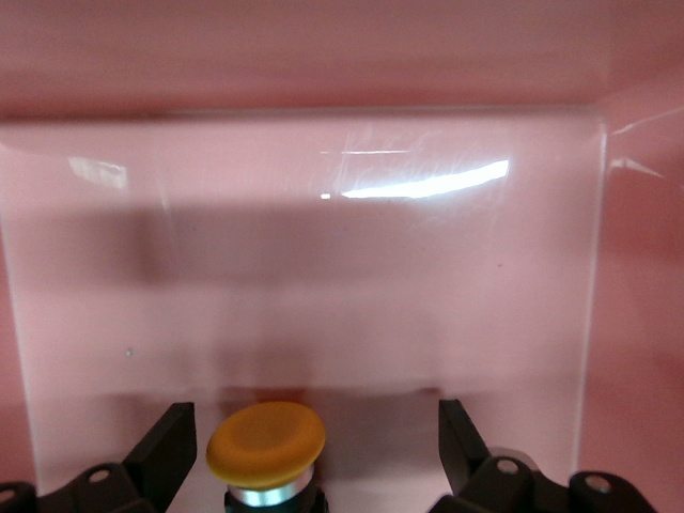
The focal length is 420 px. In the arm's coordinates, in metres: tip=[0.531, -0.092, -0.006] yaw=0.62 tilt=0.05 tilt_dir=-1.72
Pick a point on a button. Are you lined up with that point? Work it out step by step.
Button: at (265, 440)
Going straight down, the gripper lands at: (317, 408)
Gap right in the image ≈ -0.015 m
Gap up in the image ≈ 0.003 m
Image right, in the arm's axes = (cos(yaw), sin(yaw)) = (cos(0.62), sin(0.62)) = (0.814, 0.581)
Image up, in the arm's axes = (-sin(yaw), cos(yaw)) = (-0.581, 0.814)
Move = gap right * image right + gap up * image up = -0.015 * (0.814, 0.581) + 0.003 * (-0.581, 0.814) = (-0.014, -0.006) m
Goal = tip + move = (0.531, -0.092) + (-0.014, -0.006) = (0.517, -0.098) m
Distance to move = sqrt((-0.014)^2 + (-0.006)^2) = 0.015 m
Lined up (within 0.02 m)? 0.015 < 0.02, so yes
